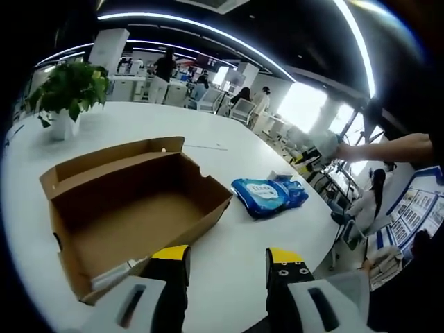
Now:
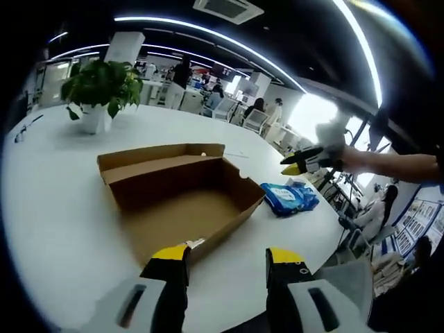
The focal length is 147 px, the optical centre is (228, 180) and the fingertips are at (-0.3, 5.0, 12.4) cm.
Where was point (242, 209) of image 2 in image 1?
[204, 214]
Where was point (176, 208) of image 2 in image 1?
[128, 217]
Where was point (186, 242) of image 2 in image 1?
[129, 261]
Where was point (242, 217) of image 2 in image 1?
[204, 224]
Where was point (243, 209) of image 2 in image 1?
[204, 214]
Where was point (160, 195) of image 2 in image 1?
[109, 204]
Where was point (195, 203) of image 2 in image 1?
[151, 210]
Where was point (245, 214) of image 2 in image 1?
[207, 221]
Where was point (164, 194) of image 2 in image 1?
[115, 202]
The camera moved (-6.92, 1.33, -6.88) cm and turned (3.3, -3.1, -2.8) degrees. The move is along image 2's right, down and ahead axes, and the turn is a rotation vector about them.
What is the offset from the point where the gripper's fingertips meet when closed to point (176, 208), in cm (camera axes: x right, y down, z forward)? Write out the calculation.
Match in image 1: (128, 217)
Lens distortion: too large to triangulate
Depth ≈ 30.0 cm
Right of the camera ≈ -11.2 cm
Down from the camera ≈ 6.1 cm
Offset = (right, down, depth) - fingertips = (-11.2, 6.1, 30.0) - (-0.3, 5.0, 12.4) = (-10.9, 1.1, 17.6) cm
Between the fingers? no
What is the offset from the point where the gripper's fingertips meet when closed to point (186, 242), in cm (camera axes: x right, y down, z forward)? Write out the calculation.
Match in image 1: (129, 261)
Lens distortion: too large to triangulate
Depth ≈ 22.2 cm
Right of the camera ≈ -7.0 cm
Down from the camera ≈ 10.3 cm
Offset = (right, down, depth) - fingertips = (-7.0, 10.3, 22.2) - (-0.3, 5.0, 12.4) = (-6.7, 5.3, 9.8) cm
Between the fingers? no
